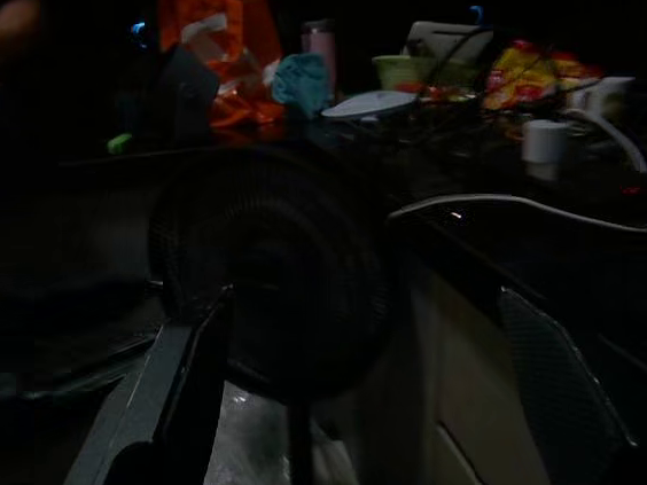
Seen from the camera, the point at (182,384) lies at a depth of 0.075 m.
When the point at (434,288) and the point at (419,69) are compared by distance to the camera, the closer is the point at (434,288).
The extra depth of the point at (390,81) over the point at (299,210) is 0.618 m.
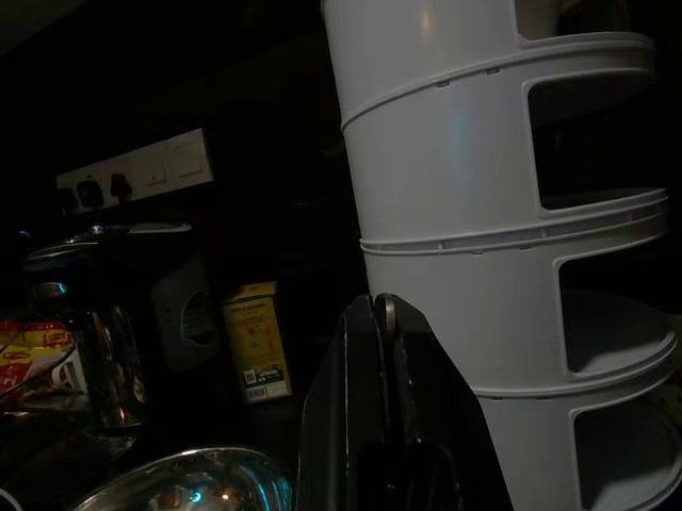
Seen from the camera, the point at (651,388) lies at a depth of 0.324 m.
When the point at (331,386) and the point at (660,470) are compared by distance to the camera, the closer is the point at (331,386).
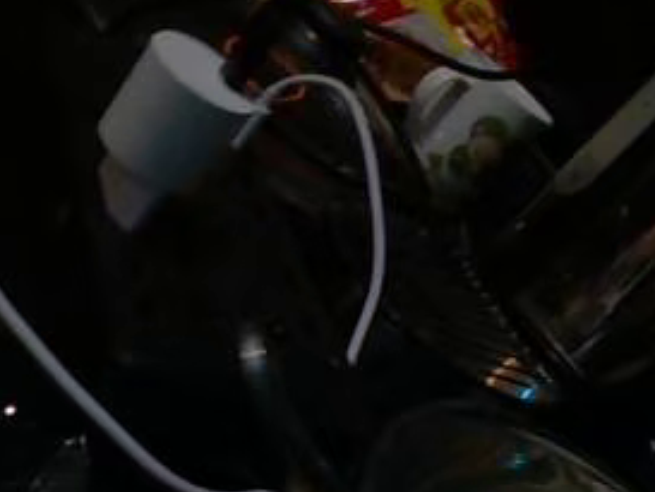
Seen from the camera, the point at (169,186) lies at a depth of 0.296 m.
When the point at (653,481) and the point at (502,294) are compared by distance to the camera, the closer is the point at (653,481).
